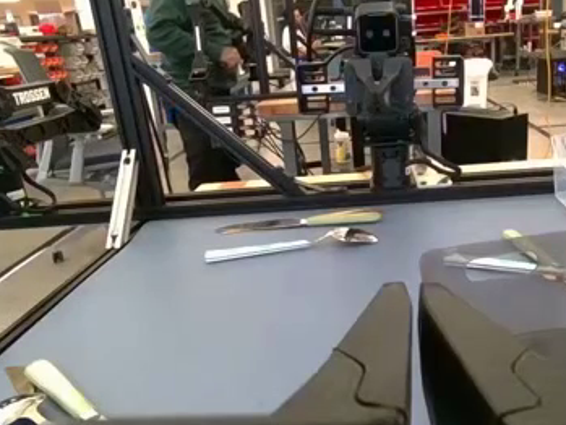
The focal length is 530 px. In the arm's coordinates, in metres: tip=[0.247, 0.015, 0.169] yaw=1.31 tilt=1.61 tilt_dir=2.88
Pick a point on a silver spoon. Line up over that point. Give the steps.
Silver spoon: pixel (17, 409)
Where the gripper would land: below the image
Error right in the image ~ -0.262 m
Error up in the image ~ 0.210 m
Image right, in the arm's axes = (cos(yaw), sin(yaw)) = (cos(1.31), sin(1.31)) = (0.258, 0.966)
Image up, in the arm's axes = (-sin(yaw), cos(yaw)) = (-0.966, 0.258)
Move = error right * image right + error up * image up = -0.262 * (0.258, 0.966) + 0.210 * (-0.966, 0.258) = (-0.270, -0.199) m
Goal = tip + move = (0.247, 0.015) + (-0.270, -0.199) = (-0.023, -0.184) m
Length of the move = sqrt((-0.270)**2 + (-0.199)**2) = 0.335 m
Lined up before moving (within 0.02 m)? 0.335 >= 0.02, so no
